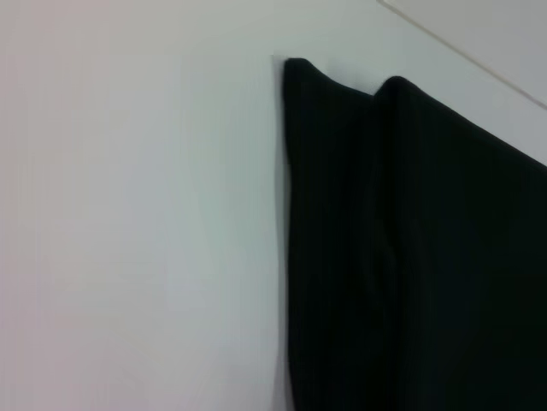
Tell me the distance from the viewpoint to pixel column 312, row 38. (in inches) approximately 11 in
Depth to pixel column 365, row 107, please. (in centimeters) approximately 28 cm
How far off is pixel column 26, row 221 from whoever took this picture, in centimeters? approximately 17 cm
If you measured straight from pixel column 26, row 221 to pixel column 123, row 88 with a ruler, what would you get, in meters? approximately 0.07 m
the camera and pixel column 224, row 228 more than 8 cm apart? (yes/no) yes
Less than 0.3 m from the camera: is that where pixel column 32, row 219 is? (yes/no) yes
